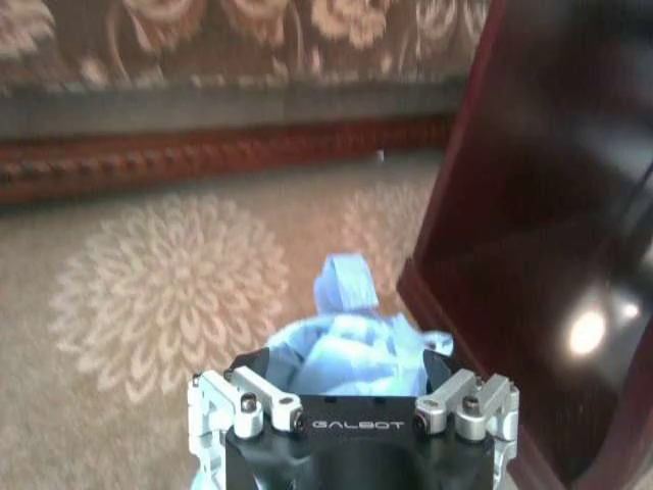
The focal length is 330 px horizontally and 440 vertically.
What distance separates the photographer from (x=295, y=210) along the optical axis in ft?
2.97

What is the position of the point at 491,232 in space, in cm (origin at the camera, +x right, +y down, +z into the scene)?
(38.5, -2.9, 79.8)

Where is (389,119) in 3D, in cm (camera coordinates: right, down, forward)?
(17.1, -28.6, 98.7)

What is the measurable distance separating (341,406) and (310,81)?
0.66m

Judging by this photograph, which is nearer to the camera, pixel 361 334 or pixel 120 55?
pixel 361 334

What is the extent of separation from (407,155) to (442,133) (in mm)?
153

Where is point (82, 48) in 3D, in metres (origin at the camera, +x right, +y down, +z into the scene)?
(-0.388, -0.233, 0.513)

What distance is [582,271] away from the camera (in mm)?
844

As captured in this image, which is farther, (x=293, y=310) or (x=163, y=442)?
(x=293, y=310)

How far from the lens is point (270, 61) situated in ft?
2.14

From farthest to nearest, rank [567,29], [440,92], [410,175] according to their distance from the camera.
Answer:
1. [410,175]
2. [440,92]
3. [567,29]

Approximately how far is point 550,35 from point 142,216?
34.45 inches

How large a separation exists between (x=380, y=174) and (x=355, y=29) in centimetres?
44.9

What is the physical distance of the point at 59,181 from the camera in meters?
0.65

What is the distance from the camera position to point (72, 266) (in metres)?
0.66

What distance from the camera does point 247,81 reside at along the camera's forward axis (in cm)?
64.9

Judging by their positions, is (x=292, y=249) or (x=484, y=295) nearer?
(x=484, y=295)

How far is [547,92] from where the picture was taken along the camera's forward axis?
0.62 meters

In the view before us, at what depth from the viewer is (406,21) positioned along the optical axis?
2.510ft

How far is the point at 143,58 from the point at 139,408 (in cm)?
43.1

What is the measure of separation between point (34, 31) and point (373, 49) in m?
0.60

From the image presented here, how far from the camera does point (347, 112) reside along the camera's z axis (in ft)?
2.97

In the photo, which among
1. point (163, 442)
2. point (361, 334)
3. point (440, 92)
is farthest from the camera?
point (440, 92)
